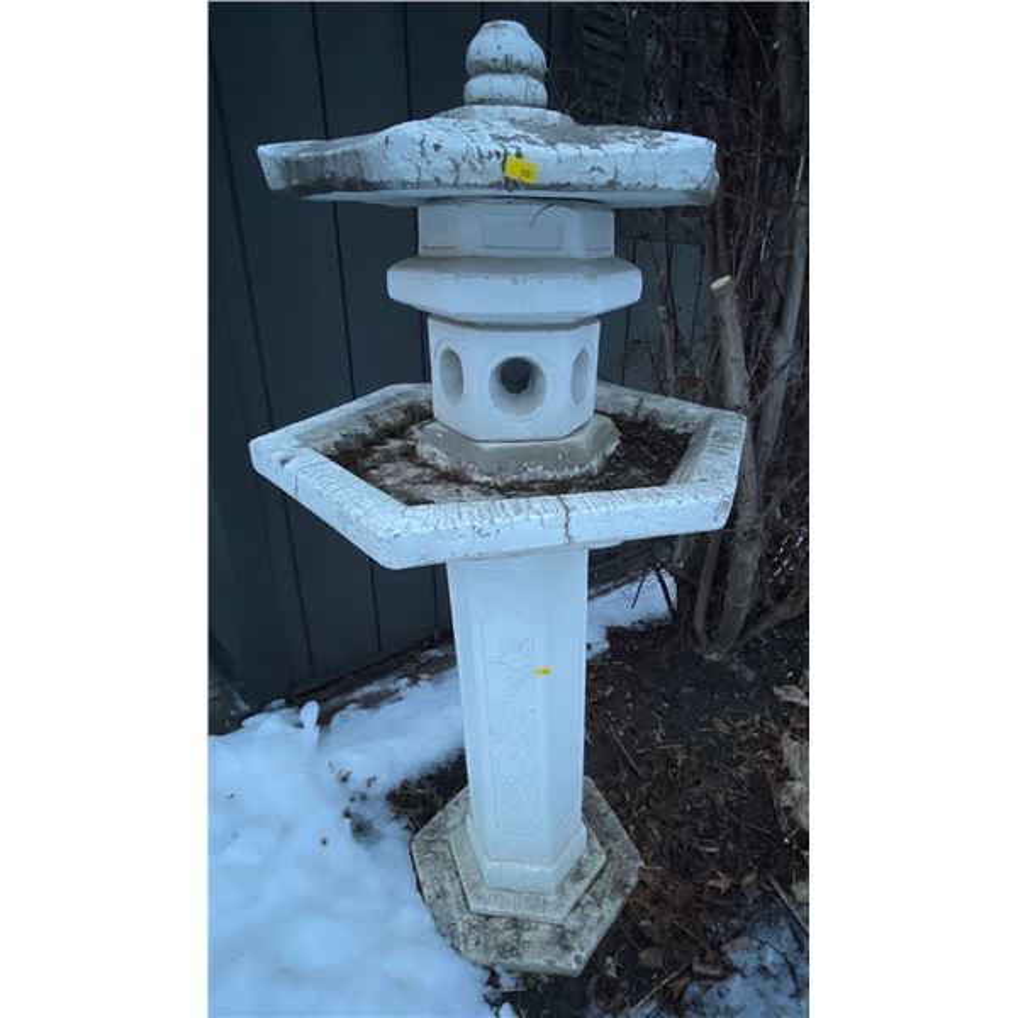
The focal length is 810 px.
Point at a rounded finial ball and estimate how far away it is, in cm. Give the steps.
Pixel: (504, 67)
Edges: (482, 26), (526, 106)
Span in pixels = sqrt((526 - 482)**2 + (106 - 26)**2) = 91 px
Actual span ~ 9.6 cm
Distance from the camera = focal length * actual span / span in pixels = 810 * 9.6 / 91 = 85.5 cm
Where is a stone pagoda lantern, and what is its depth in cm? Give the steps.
Pixel: (509, 469)
Edges: (496, 27), (536, 971)
Span in pixels = sqrt((536 - 496)**2 + (971 - 27)**2) = 945 px
Actual span ~ 113.0 cm
Distance from the camera = focal length * actual span / span in pixels = 810 * 113.0 / 945 = 96.9 cm
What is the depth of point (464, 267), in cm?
89.6
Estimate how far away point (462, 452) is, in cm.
100.4
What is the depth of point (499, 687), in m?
1.143
